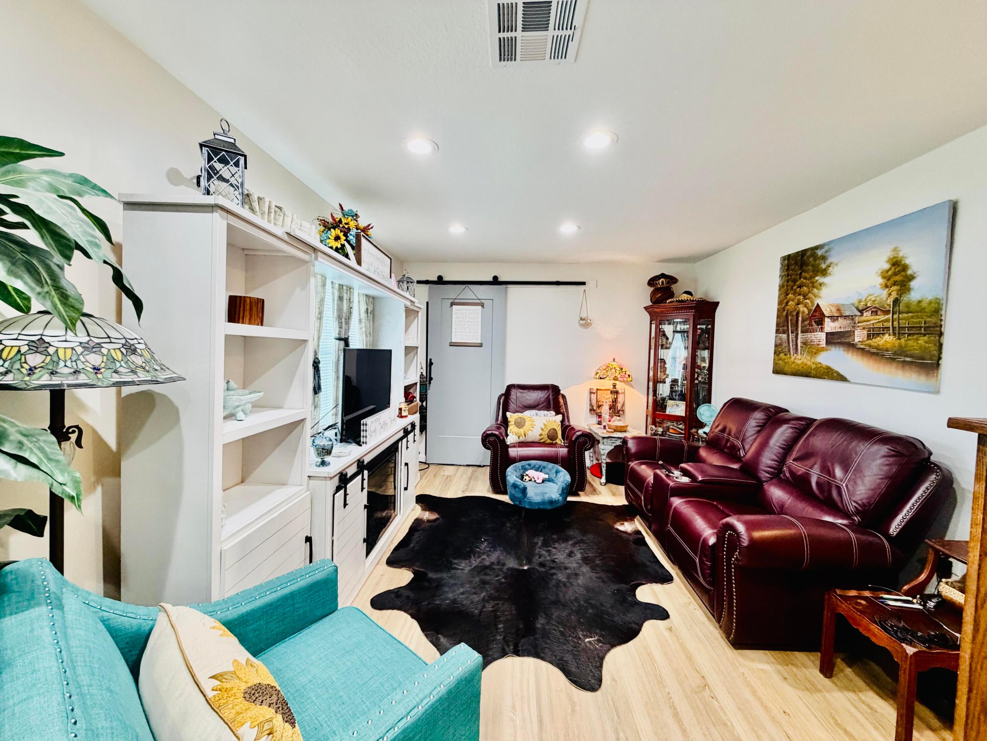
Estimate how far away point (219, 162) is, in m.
1.332
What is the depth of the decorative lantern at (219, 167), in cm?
140.2
